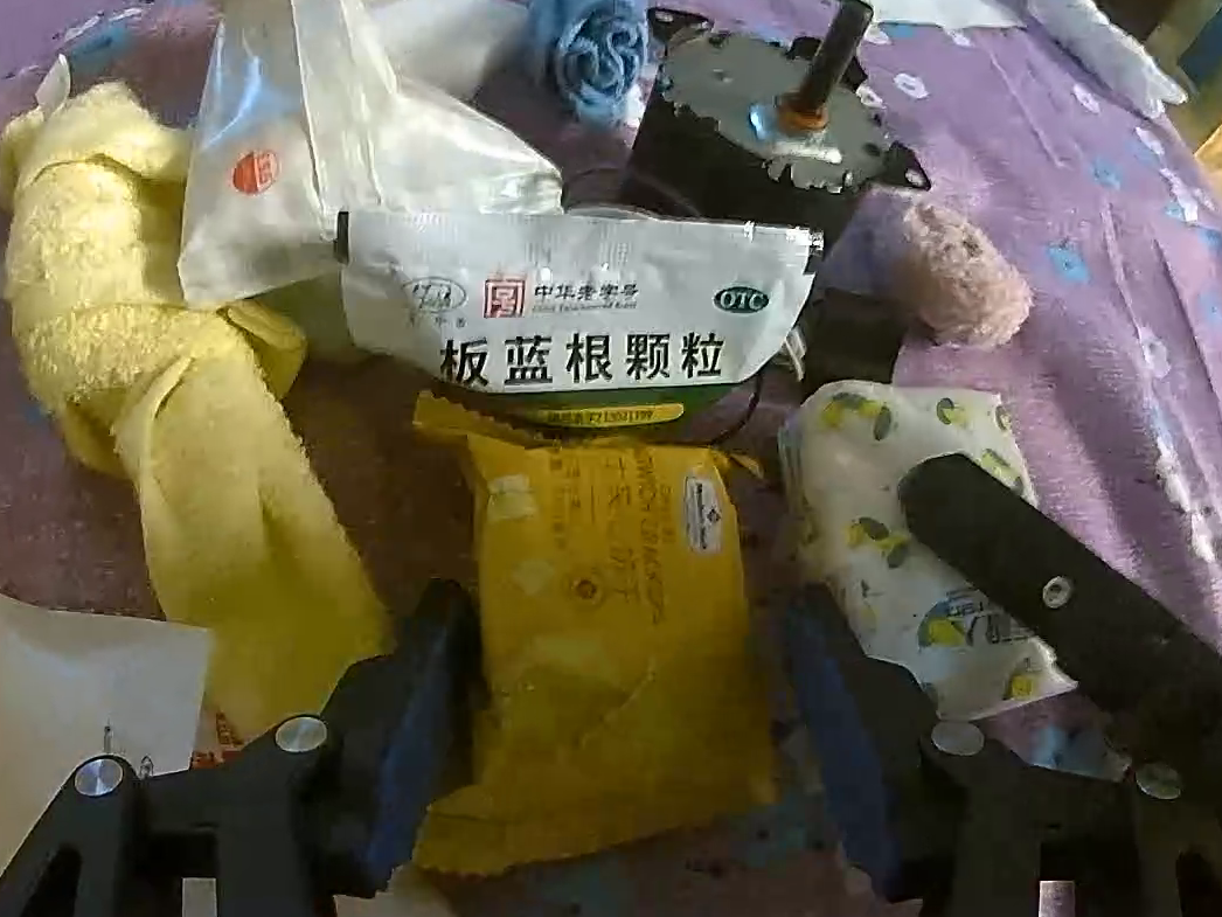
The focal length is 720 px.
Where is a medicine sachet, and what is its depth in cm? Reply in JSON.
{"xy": [578, 311], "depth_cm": 11.7}
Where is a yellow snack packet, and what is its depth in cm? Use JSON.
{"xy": [613, 655], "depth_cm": 10.6}
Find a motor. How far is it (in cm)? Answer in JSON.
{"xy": [740, 157], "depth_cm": 13.5}
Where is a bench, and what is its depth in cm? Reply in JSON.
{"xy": [1080, 179], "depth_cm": 27.5}
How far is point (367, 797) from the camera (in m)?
0.070
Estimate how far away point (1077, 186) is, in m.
0.271
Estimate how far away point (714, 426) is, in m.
0.159
